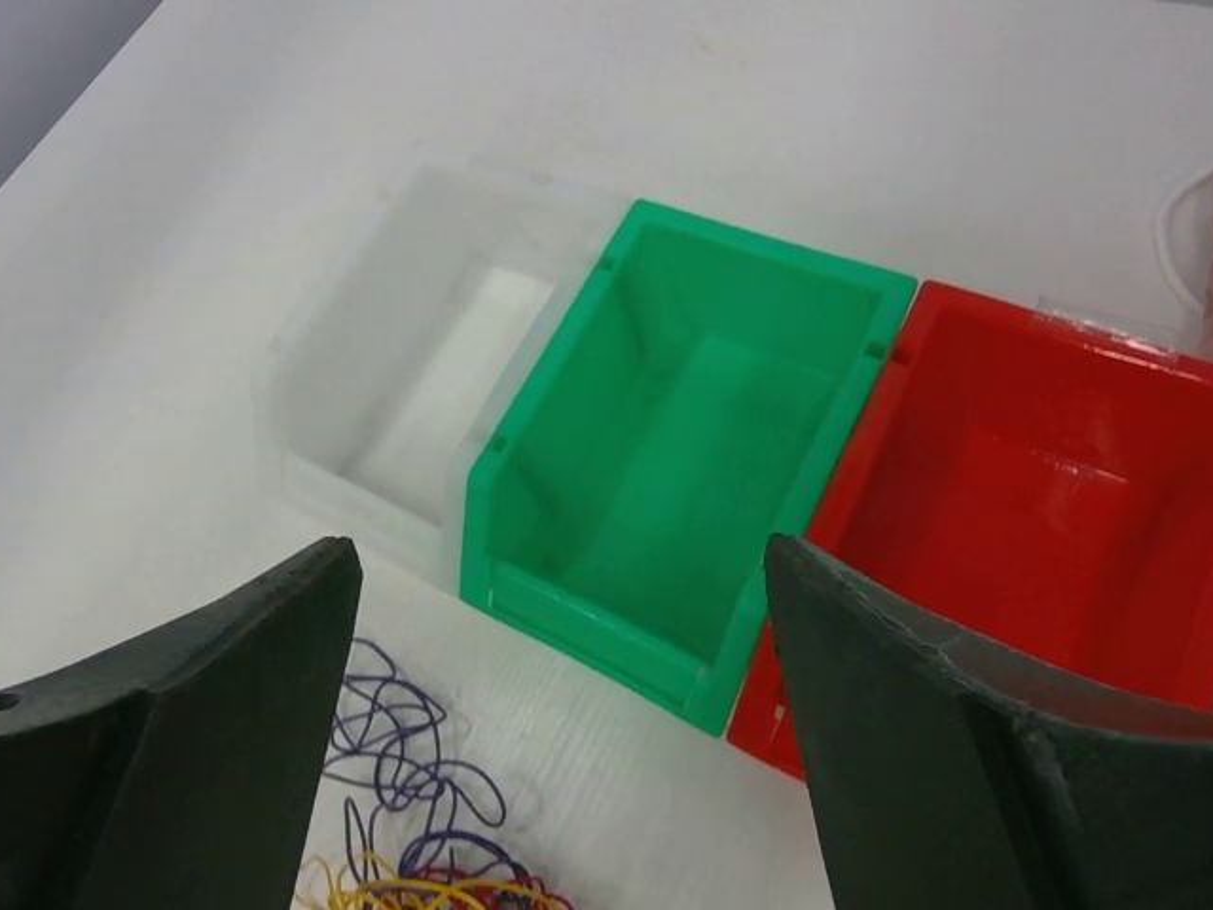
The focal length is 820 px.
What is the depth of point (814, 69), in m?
0.457
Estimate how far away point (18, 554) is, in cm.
44.9
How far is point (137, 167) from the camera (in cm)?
56.2
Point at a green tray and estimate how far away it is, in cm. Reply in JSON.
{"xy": [660, 454], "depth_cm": 38.1}
